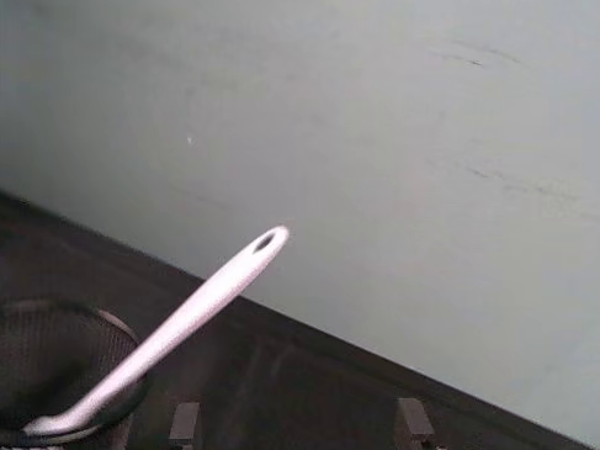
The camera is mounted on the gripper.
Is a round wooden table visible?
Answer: No.
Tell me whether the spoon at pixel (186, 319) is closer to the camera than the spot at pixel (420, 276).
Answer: Yes.
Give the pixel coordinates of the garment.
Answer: I can't tell, because I don't see any garment.
